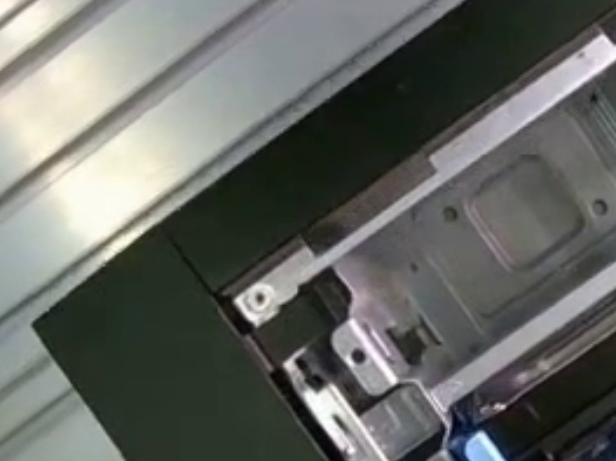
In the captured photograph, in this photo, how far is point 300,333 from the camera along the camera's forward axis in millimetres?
195

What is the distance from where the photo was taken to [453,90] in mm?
187

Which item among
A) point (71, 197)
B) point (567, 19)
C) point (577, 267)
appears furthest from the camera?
point (71, 197)

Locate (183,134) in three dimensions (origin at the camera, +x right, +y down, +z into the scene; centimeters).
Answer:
(-4.7, -3.7, 37.9)

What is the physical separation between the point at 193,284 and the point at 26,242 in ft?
0.695

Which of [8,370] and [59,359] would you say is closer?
[59,359]

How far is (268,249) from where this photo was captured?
193 mm

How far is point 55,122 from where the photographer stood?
1.272 feet

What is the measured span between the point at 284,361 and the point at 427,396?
3.3 centimetres

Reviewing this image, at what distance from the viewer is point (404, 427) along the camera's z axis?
0.205 metres

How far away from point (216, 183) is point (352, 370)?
50mm

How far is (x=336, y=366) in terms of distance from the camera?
0.204 metres

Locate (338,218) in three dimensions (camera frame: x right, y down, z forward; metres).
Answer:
(0.007, -0.002, 0.196)

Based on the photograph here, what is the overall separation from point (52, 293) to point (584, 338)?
0.807 ft

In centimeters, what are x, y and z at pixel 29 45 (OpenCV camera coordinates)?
(-10.8, -7.2, 39.1)

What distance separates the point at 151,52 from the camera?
0.383 metres

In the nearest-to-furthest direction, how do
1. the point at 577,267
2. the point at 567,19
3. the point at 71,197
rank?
the point at 567,19 < the point at 577,267 < the point at 71,197

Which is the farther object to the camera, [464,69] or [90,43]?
[90,43]

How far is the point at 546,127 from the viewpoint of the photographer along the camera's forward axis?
1.150ft

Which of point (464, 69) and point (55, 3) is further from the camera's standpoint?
point (55, 3)

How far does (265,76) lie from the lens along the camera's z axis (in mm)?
374

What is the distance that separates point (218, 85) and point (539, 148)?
0.127m

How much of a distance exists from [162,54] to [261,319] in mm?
208
